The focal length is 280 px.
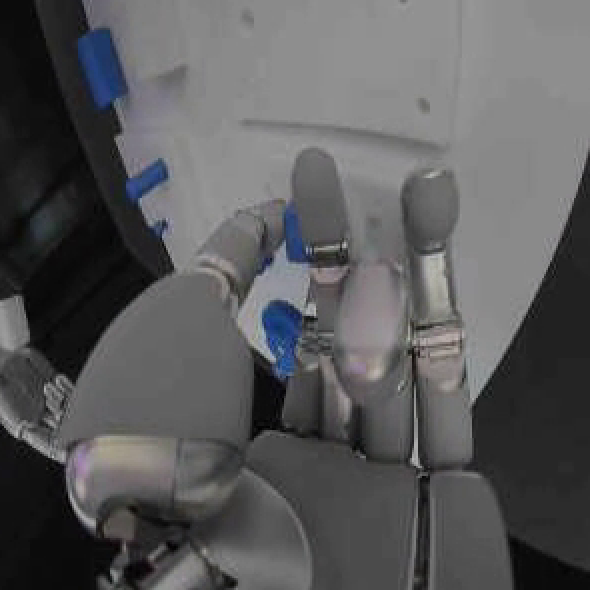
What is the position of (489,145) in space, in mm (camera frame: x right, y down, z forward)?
(71, -42, 79)

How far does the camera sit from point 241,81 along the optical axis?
11.9cm

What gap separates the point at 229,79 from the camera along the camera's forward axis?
0.12 m

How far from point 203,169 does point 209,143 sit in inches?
0.99

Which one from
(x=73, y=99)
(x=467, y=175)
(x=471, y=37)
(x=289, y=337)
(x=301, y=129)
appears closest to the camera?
(x=471, y=37)

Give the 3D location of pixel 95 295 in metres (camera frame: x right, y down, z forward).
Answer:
(-1.004, 0.010, 1.139)

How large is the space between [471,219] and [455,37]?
0.06 metres

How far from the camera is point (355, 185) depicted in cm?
11.5

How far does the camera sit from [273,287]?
0.735 ft

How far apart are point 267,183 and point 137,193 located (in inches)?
4.61

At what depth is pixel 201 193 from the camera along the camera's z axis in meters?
0.21

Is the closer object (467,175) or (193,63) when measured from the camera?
(467,175)

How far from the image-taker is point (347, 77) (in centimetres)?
9.0

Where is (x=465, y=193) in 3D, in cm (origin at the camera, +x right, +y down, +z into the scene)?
(6.9, -3.2, 9.4)

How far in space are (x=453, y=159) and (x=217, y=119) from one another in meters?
0.14

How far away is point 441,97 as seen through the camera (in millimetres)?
75

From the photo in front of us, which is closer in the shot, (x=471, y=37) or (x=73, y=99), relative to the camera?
(x=471, y=37)

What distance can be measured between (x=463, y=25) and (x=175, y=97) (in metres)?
0.18

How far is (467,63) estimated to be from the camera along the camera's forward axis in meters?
0.07

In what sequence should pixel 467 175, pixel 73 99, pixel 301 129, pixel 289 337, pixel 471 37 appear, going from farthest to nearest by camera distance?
1. pixel 73 99
2. pixel 289 337
3. pixel 301 129
4. pixel 467 175
5. pixel 471 37

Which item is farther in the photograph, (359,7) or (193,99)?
(193,99)

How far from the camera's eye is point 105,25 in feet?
0.54

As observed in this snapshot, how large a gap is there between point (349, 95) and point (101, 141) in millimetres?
443
